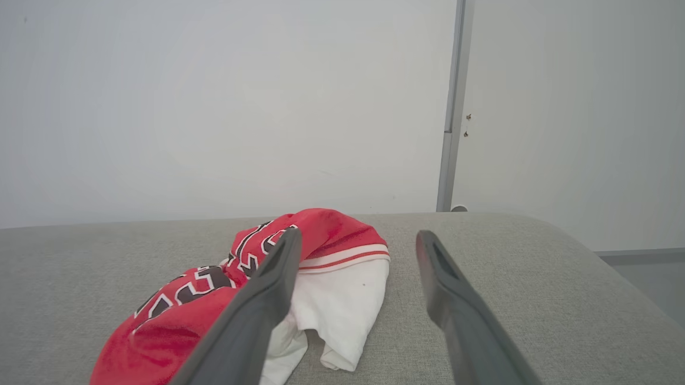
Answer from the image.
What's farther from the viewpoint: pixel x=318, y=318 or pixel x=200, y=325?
pixel x=318, y=318
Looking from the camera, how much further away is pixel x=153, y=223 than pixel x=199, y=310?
~284 mm
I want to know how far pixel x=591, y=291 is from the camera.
~289 mm
